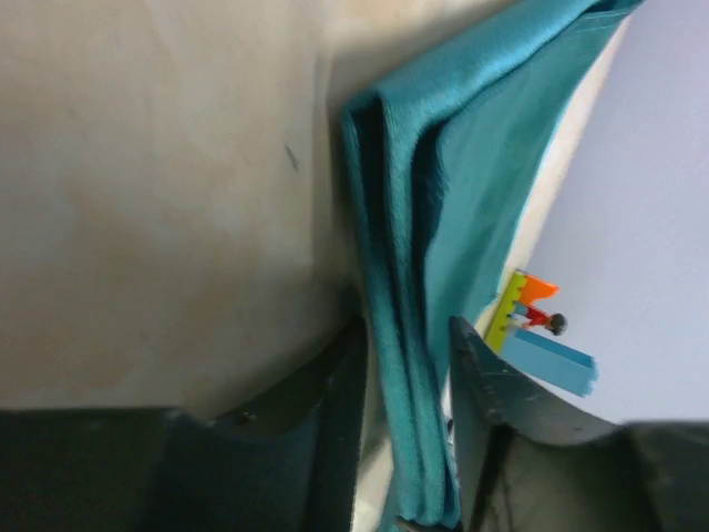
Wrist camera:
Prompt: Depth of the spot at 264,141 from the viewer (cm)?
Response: 8.0

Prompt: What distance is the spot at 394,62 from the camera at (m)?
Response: 0.103

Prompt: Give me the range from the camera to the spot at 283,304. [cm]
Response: 10.8

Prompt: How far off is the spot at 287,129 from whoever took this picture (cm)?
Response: 8.3

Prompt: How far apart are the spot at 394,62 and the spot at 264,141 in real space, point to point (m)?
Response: 0.041

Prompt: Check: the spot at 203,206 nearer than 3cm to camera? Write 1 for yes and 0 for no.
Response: 0

